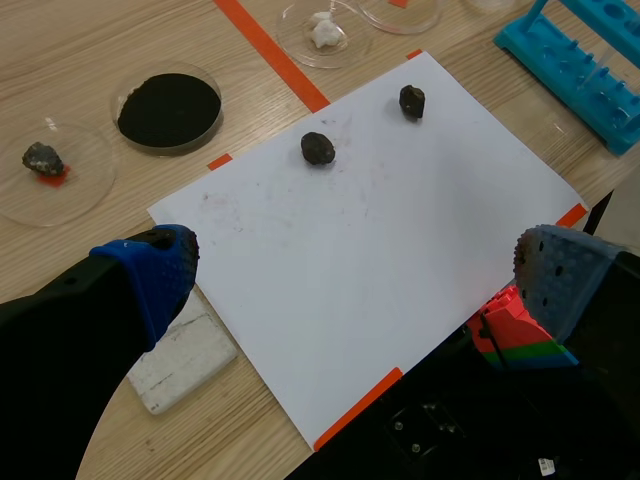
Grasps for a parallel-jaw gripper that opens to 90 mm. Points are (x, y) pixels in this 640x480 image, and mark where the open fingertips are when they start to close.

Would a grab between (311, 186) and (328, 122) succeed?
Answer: Yes

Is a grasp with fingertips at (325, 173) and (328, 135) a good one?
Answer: Yes

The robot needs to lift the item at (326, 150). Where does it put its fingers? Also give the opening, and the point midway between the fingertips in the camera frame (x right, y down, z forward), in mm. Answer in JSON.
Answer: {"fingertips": [[313, 175], [321, 131]], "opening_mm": 43, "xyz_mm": [-5, -76, 320]}

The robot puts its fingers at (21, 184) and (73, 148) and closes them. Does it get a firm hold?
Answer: Yes

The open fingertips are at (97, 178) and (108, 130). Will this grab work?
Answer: No

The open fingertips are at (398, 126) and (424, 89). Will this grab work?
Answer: Yes

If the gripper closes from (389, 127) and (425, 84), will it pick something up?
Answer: Yes

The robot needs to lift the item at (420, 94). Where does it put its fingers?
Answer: [[382, 89], [438, 123]]

